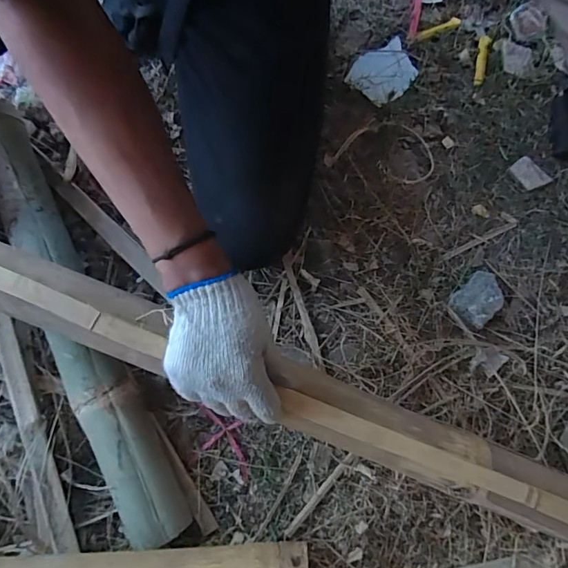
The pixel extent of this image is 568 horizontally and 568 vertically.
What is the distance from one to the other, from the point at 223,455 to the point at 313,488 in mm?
122

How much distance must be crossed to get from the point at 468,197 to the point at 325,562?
523mm

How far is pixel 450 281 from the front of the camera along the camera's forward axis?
60.3 cm

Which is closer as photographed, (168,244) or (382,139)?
(168,244)

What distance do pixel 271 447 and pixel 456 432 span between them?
234mm

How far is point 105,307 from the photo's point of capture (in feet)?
1.501

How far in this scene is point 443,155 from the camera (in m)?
0.645

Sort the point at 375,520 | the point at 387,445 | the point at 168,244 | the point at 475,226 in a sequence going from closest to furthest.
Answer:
the point at 168,244 < the point at 387,445 < the point at 375,520 < the point at 475,226

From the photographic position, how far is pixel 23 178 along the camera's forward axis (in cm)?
58.6

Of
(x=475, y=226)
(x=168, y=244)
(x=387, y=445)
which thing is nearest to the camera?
(x=168, y=244)

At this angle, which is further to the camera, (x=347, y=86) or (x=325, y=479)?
(x=347, y=86)

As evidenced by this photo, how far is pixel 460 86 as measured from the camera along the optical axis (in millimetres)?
676

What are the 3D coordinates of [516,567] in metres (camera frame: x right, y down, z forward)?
(0.281, 0.342, 0.517)

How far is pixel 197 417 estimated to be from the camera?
58.9 centimetres

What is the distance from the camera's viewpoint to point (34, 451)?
0.552 metres

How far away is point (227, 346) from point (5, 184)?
15.98 inches

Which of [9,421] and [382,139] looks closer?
[9,421]

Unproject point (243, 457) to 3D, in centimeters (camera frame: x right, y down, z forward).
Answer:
(-5.0, 22.3, 57.4)

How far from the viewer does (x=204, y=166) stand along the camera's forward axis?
0.492 meters

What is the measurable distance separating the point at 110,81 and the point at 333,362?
16.06 inches

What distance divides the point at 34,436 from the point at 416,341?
49.4 cm

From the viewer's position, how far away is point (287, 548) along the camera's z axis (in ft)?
1.463

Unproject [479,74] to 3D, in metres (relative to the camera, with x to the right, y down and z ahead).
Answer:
(0.309, -0.330, 0.676)
